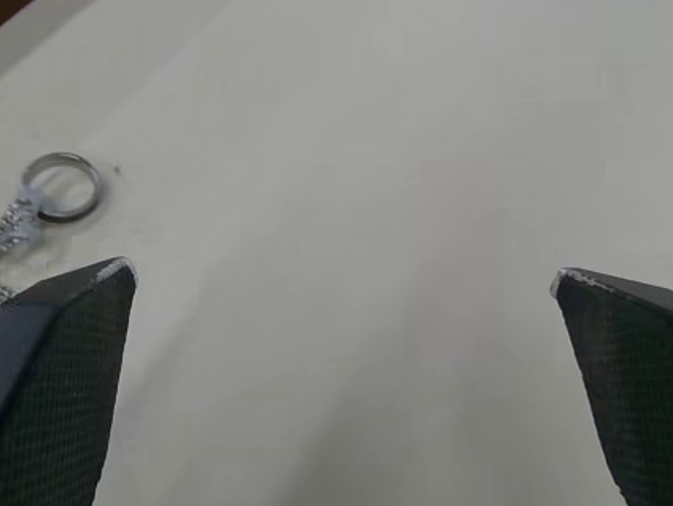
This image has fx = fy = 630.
| point x=584, y=342 observed depth (inches) | 3.8 |
| more distant of point x=115, y=19 / point x=368, y=342 | point x=115, y=19 |
| distance point x=368, y=342 to point x=115, y=19 (inches) | 6.3 |
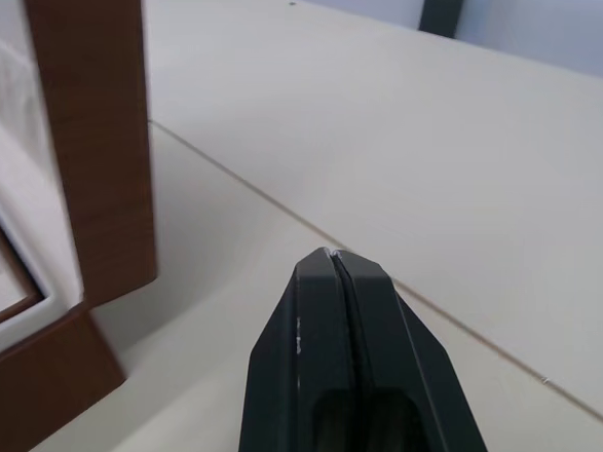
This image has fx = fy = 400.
| point x=37, y=423 observed depth (inches) | 5.8 |
| more distant of point x=252, y=388 / point x=75, y=126 | point x=75, y=126 |
| distance point x=61, y=383 to point x=465, y=2 (inches) | 27.7 |
